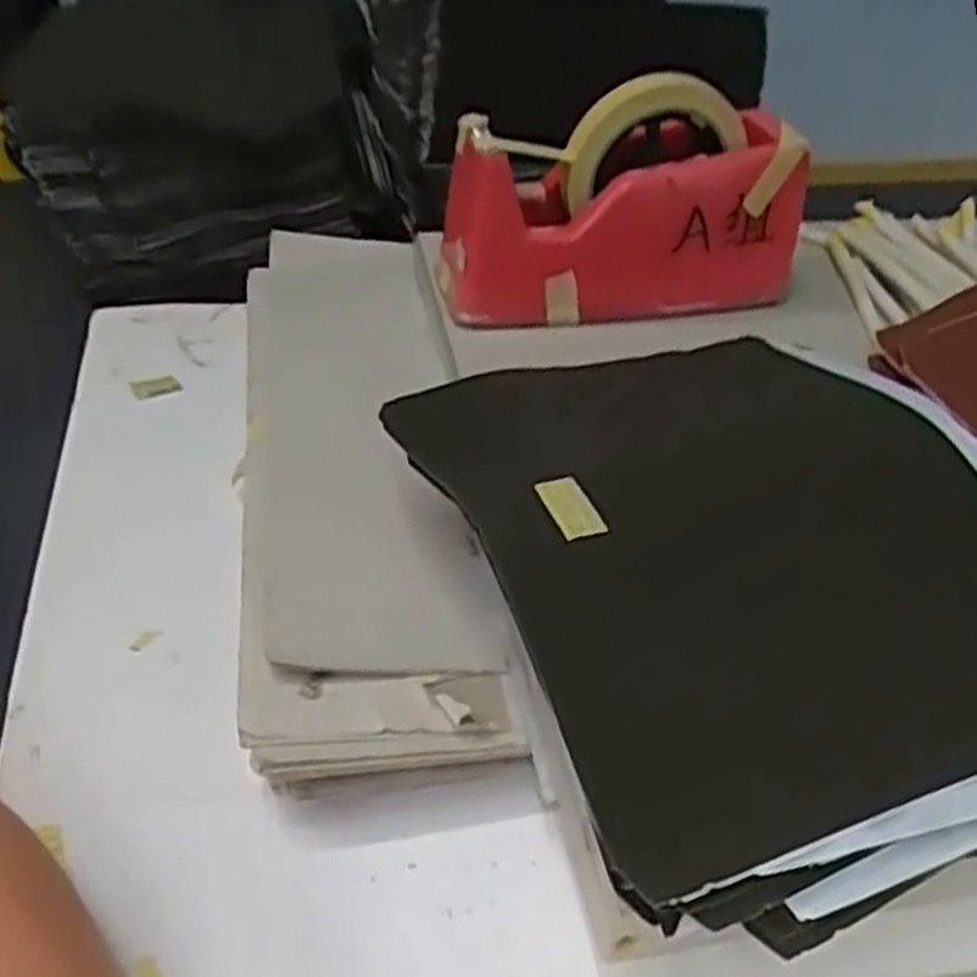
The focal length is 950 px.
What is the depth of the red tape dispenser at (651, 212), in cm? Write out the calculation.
Opposite edges: (446, 213), (809, 181)
Real size ~ 20.6 cm
Size in the image = sqrt((809 - 446)**2 + (213 - 181)**2) = 364 px
Distance = focal length * real size / size in the image = 950 * 20.6 / 364 = 53.8 cm
